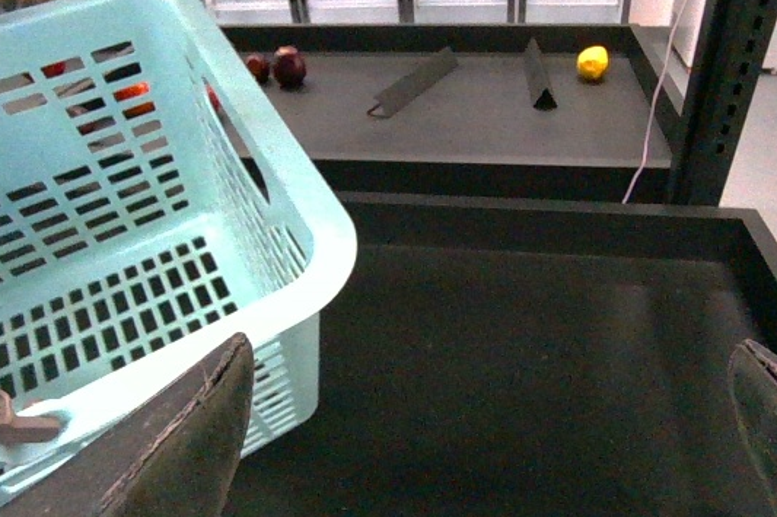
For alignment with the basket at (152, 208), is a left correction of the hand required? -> Yes
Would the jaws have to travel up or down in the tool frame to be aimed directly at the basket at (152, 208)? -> down
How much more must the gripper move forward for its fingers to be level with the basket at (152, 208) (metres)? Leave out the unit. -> 0.330
